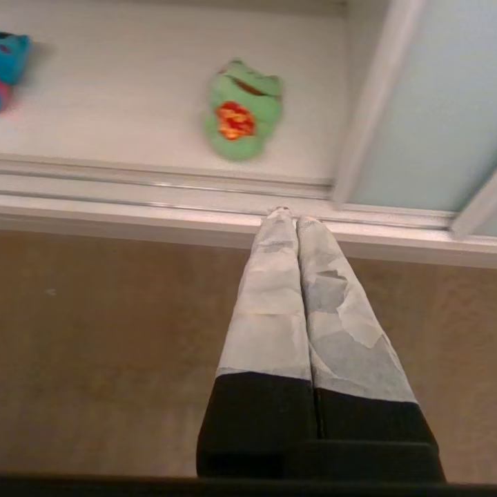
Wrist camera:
[request] Looking at the picture, what's the actual width of the frog at <241, 118>?
[reply] About 11.7 centimetres
